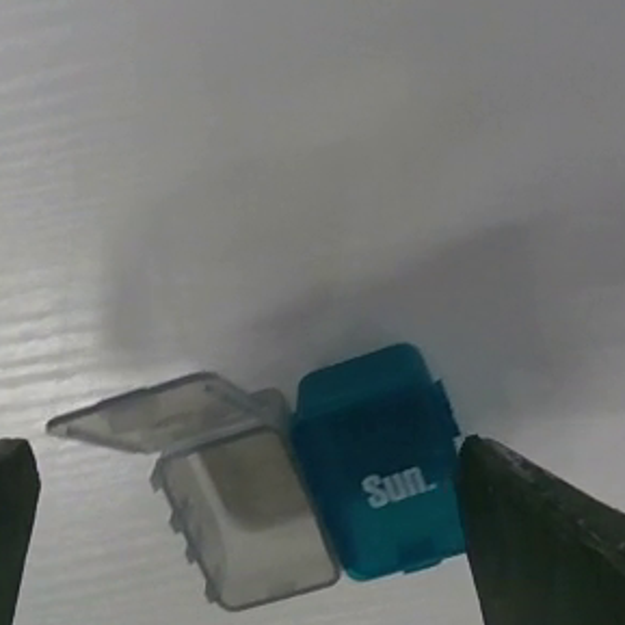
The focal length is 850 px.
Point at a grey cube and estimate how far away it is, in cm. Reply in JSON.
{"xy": [245, 524], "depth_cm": 17.1}
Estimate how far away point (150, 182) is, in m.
0.164
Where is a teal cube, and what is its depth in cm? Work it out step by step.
Pixel: (381, 463)
Opposite edges: (349, 359), (419, 570)
Apparent span = sqrt((419 - 349)^2 + (570 - 359)^2) = 222 px
Real span ≈ 4.5 cm
Distance = focal length * real span / apparent span = 850 * 4.5 / 222 = 17.2 cm
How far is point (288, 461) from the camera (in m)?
0.163
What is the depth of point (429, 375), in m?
0.164
